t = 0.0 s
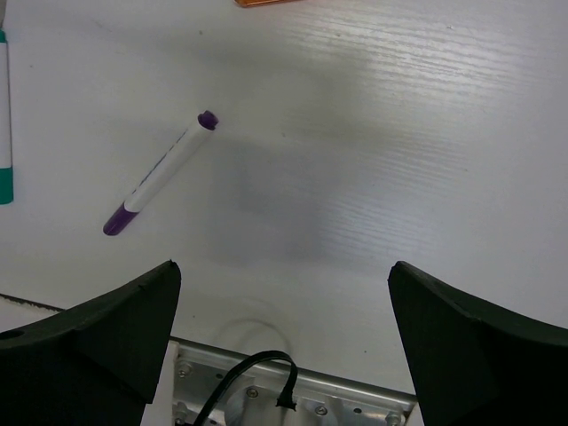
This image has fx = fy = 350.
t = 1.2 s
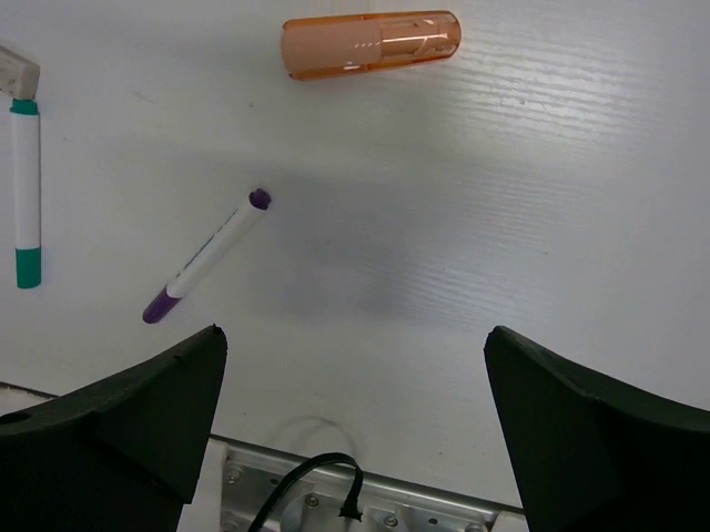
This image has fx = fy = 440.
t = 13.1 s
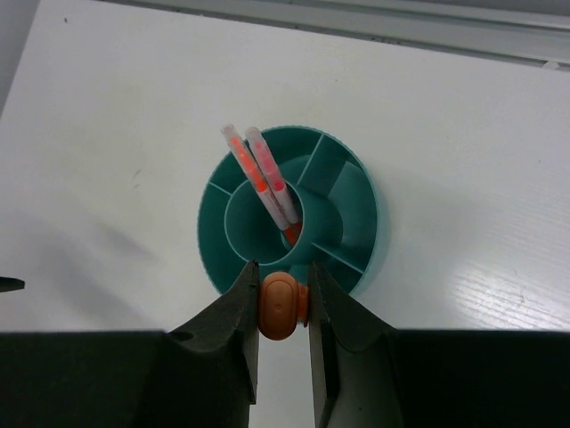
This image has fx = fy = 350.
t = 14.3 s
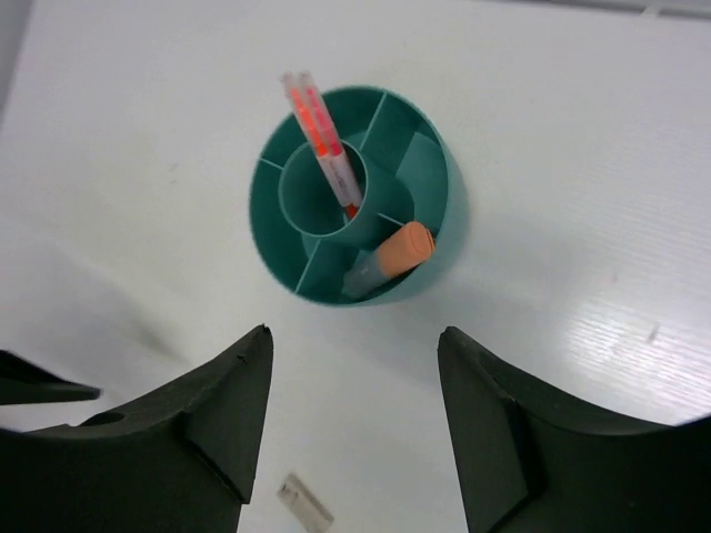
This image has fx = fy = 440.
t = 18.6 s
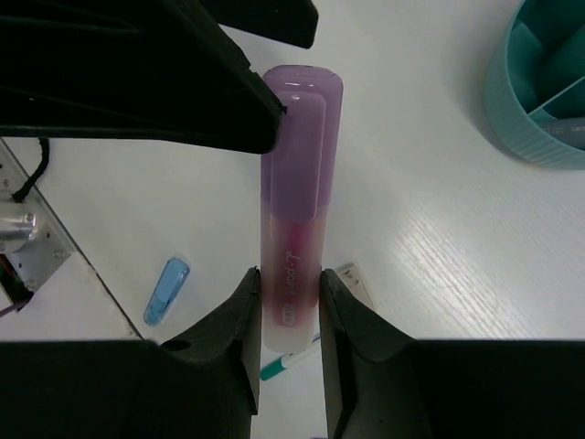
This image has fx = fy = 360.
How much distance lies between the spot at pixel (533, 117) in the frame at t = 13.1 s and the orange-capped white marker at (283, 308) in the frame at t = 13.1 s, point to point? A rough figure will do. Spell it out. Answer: Twenty-eight centimetres.
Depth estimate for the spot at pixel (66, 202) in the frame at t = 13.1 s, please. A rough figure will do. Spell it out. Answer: Fifty centimetres.
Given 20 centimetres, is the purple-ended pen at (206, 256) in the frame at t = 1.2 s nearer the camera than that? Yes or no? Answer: No.
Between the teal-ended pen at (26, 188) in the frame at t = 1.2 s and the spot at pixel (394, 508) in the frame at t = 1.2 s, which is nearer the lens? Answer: The teal-ended pen at (26, 188) in the frame at t = 1.2 s.
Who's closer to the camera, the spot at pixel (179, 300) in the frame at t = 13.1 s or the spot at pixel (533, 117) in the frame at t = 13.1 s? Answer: The spot at pixel (533, 117) in the frame at t = 13.1 s.
